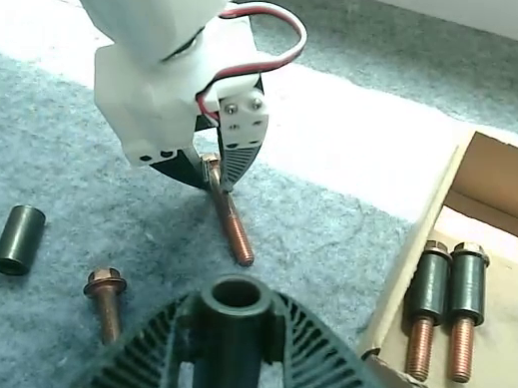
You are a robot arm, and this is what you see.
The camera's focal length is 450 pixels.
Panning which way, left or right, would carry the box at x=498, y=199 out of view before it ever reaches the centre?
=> left
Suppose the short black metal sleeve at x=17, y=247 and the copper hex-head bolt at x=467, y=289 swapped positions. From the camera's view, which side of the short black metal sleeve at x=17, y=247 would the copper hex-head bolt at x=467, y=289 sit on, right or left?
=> left
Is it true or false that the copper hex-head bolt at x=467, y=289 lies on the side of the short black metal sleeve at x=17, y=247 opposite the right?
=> false
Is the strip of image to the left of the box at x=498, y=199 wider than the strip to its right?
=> yes
